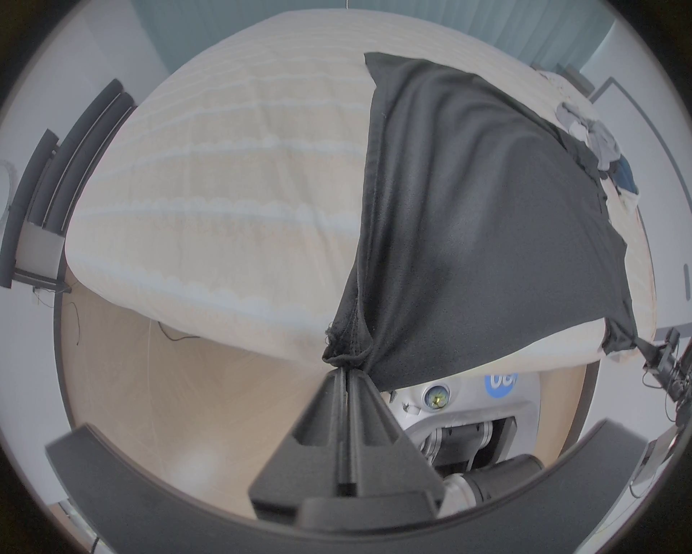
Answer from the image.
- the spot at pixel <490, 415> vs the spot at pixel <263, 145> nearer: the spot at pixel <263, 145>
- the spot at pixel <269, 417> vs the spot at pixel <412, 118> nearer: the spot at pixel <412, 118>
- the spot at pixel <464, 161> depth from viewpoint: 152 millimeters
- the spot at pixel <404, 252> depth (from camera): 137 millimeters
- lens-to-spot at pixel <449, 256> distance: 142 millimeters
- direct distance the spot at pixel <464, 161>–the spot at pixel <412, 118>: 71 millimeters
